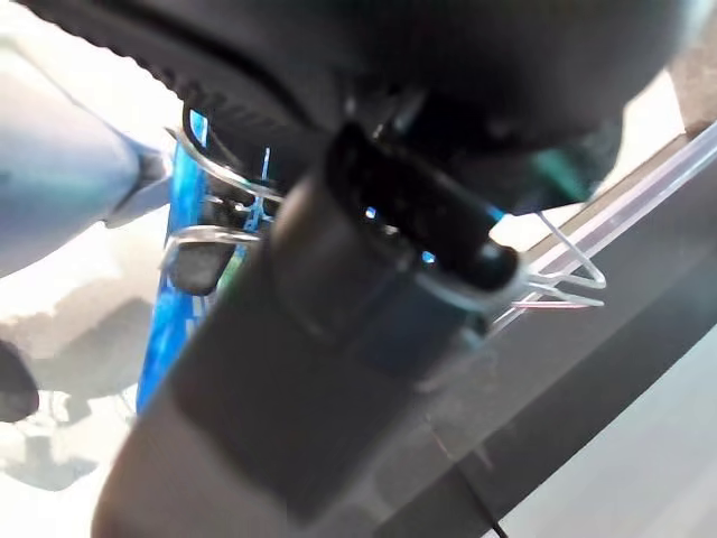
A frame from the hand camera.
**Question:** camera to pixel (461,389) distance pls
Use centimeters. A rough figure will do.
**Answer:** 43 cm

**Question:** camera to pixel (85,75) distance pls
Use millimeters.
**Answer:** 374 mm

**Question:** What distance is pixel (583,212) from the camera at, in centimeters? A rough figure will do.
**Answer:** 58 cm

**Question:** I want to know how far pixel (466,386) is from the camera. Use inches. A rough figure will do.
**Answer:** 17 in

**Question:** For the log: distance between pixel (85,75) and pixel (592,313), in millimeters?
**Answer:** 698 mm

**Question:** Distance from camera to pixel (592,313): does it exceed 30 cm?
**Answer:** yes

